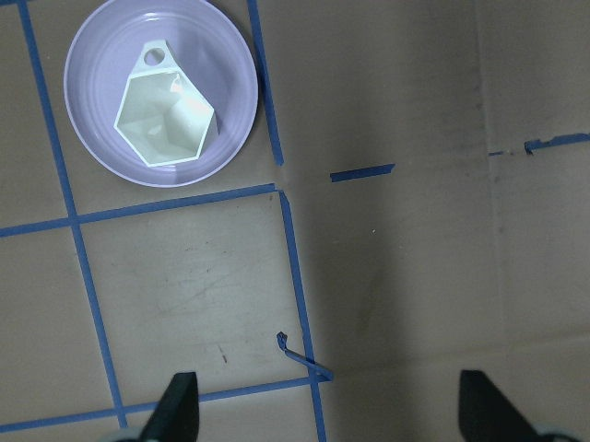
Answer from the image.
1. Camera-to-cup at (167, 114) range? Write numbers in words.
Four hundred thirty-four millimetres.
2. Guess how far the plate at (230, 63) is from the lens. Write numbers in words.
Four hundred fifty-seven millimetres.
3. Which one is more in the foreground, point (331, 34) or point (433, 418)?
Point (331, 34).
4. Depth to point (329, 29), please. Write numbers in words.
Four hundred fifty-nine millimetres.
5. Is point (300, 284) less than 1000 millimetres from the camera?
Yes.
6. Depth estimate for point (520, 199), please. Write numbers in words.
Four hundred ninety-five millimetres.
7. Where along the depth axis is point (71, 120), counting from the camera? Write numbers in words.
Four hundred forty millimetres.
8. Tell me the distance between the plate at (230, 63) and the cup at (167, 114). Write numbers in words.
Eighty-nine millimetres.
